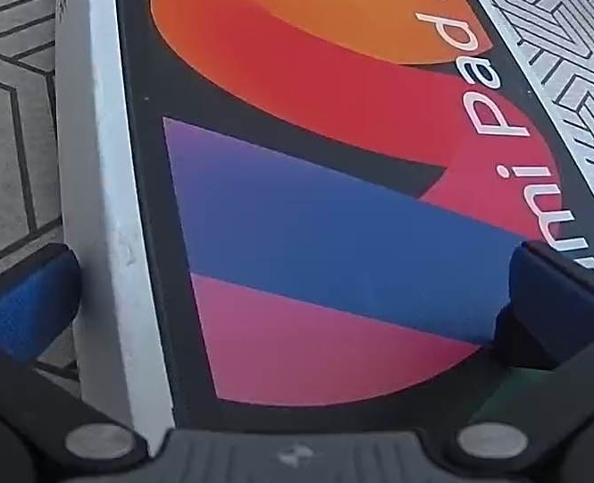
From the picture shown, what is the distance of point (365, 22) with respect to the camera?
21.4 centimetres

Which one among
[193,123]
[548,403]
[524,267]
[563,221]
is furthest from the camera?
[563,221]

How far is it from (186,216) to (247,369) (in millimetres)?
38

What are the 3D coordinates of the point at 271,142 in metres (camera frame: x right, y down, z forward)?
(-0.006, -0.025, 0.169)

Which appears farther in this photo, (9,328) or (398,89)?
(398,89)

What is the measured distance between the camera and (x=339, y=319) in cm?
14.7

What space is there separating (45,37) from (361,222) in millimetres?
148

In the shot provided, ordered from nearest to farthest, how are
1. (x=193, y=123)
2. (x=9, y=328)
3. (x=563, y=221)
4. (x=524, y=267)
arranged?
1. (x=9, y=328)
2. (x=524, y=267)
3. (x=193, y=123)
4. (x=563, y=221)

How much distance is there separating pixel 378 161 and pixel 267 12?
60 mm

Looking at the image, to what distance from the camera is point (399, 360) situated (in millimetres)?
146

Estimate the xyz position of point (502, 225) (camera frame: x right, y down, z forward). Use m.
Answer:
(0.058, -0.003, 0.185)

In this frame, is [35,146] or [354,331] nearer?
[354,331]

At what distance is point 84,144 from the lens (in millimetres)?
154

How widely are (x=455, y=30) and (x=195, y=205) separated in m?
0.137

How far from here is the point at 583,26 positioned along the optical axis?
429 millimetres

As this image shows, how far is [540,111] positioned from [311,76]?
92mm

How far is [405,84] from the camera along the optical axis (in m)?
0.204

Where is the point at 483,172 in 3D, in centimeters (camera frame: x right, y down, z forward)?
(5.6, -2.0, 19.6)

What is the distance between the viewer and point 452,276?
0.548ft

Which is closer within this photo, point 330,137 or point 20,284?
point 20,284

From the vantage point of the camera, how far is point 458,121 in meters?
0.204

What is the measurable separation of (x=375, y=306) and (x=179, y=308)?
46 millimetres

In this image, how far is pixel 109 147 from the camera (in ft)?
0.479
